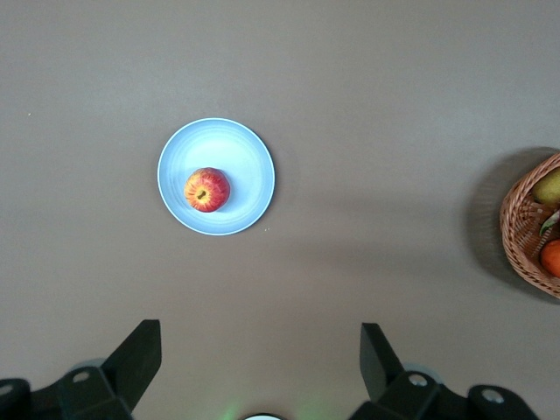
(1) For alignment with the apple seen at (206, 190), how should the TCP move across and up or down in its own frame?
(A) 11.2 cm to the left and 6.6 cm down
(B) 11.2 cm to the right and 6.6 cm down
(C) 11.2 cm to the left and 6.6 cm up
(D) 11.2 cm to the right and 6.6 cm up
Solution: (C) 11.2 cm to the left and 6.6 cm up
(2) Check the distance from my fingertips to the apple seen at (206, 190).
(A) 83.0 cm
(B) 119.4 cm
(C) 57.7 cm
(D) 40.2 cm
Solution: (D) 40.2 cm
